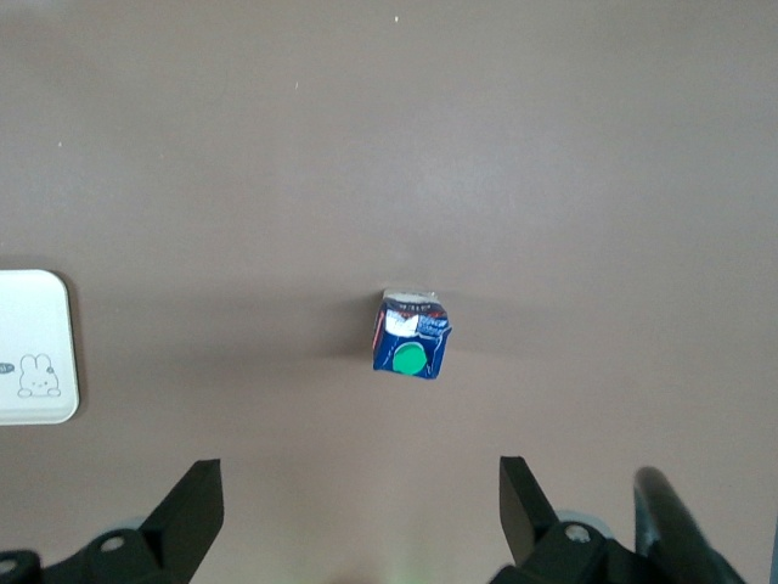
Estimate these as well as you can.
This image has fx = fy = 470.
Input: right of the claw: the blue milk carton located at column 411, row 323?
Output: Yes.
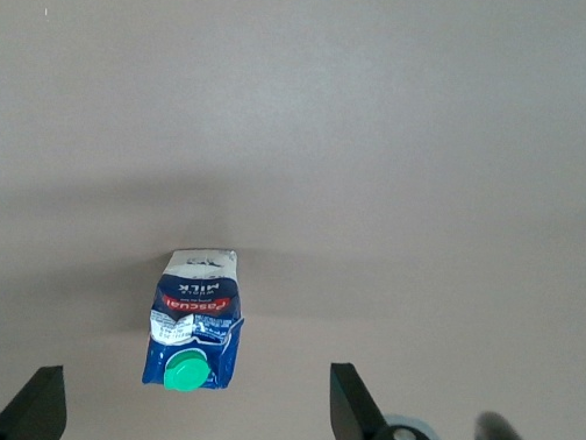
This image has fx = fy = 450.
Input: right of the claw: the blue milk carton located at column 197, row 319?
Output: No.
